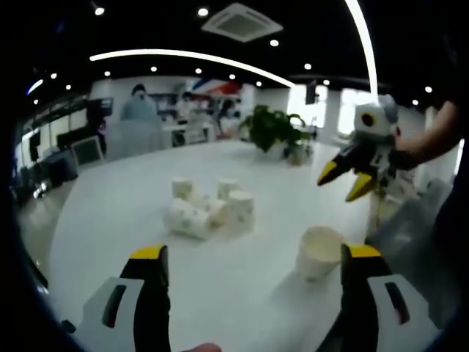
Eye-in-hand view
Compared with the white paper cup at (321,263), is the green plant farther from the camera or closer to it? farther
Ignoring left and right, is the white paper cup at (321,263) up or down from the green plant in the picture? down
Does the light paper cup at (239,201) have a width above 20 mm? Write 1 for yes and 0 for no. 1
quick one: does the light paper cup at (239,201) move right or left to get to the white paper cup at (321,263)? right
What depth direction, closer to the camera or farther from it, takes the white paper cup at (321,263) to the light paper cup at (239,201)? farther
